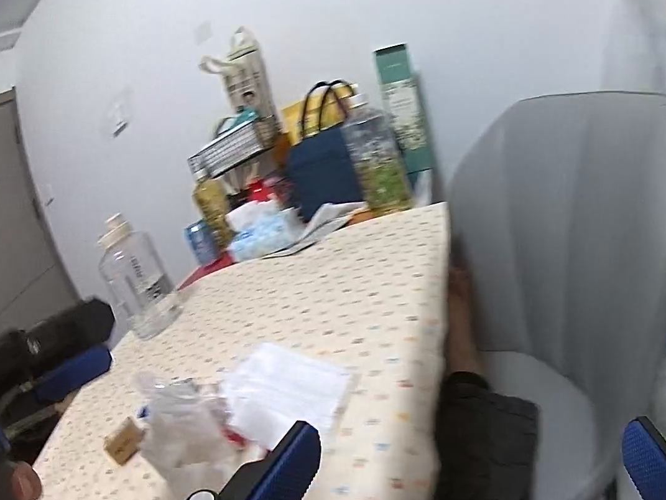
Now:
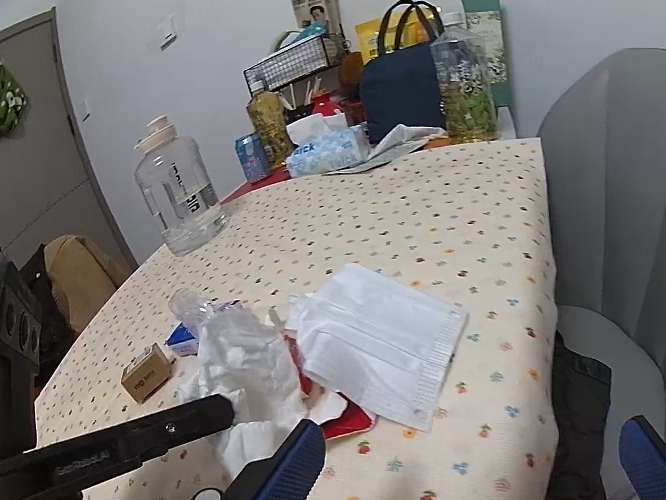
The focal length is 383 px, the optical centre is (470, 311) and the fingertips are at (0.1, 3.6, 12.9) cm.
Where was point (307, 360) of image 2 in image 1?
[233, 420]
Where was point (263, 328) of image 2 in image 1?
[203, 399]
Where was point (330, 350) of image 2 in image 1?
[249, 411]
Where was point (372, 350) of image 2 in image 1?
[281, 408]
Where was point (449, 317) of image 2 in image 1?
[339, 378]
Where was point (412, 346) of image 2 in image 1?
[310, 403]
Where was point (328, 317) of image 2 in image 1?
[248, 386]
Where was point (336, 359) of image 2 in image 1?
[254, 417]
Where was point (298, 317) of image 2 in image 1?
[228, 388]
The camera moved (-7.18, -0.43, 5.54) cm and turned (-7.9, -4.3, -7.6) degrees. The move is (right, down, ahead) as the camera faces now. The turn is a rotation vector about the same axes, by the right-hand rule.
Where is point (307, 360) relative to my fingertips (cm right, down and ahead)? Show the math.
Same point in image 1: (233, 420)
Lens distortion: too large to triangulate
Depth ≈ 18.8 cm
Right of the camera ≈ -8.6 cm
Down from the camera ≈ 2.6 cm
From the fingertips = (right, down, depth) - fingertips = (-8.6, 2.6, 18.8) - (0.1, 3.6, 12.9) = (-8.7, -1.0, 5.9) cm
Is that point where the fingertips would close? no
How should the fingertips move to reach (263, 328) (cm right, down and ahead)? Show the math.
Same point in image 1: (203, 399)
Lens distortion: too large to triangulate
Depth ≈ 19.5 cm
Right of the camera ≈ -11.7 cm
Down from the camera ≈ 1.0 cm
From the fingertips = (right, down, depth) - fingertips = (-11.7, 1.0, 19.5) - (0.1, 3.6, 12.9) = (-11.8, -2.6, 6.6) cm
Is that point where the fingertips would close? no
